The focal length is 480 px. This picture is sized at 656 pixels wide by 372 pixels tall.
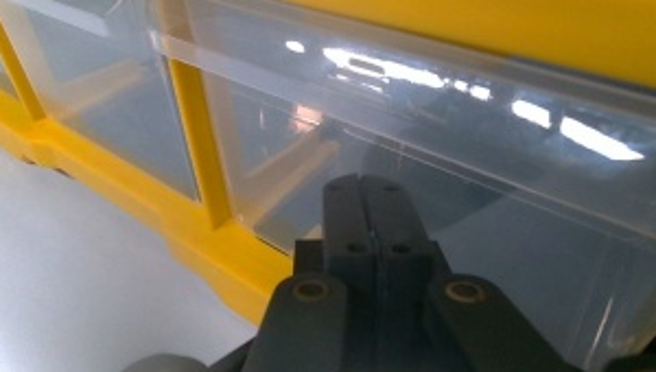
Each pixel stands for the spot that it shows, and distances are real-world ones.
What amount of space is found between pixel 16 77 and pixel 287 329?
7.90 inches

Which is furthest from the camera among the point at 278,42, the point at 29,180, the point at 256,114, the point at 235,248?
the point at 29,180

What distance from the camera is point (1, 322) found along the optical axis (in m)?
0.161

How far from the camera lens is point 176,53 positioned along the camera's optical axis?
0.113 metres

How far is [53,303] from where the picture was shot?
0.167m

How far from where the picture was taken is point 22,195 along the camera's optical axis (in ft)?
0.700

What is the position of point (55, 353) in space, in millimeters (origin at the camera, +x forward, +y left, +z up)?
(152, 89, -54)

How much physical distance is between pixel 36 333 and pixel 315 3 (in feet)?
0.485

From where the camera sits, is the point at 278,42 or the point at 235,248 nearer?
the point at 278,42

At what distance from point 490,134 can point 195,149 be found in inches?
3.49

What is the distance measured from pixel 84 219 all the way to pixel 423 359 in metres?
0.172

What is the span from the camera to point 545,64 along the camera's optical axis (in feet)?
0.218

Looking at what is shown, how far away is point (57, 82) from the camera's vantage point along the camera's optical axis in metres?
0.191

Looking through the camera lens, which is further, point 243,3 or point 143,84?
point 143,84

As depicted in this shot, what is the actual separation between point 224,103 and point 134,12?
0.102 ft

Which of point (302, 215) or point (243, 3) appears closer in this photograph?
point (243, 3)

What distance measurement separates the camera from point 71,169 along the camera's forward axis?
0.203 metres

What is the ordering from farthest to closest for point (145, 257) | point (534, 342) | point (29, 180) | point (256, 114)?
point (29, 180) > point (145, 257) > point (256, 114) > point (534, 342)

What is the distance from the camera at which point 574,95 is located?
0.065 metres

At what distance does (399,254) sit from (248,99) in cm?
6.5

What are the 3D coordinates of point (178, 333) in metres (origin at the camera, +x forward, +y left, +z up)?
(0.157, 0.050, -0.049)

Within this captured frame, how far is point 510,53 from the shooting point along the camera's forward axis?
66 mm

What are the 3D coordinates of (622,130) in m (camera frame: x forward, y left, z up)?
(0.064, -0.039, 0.007)
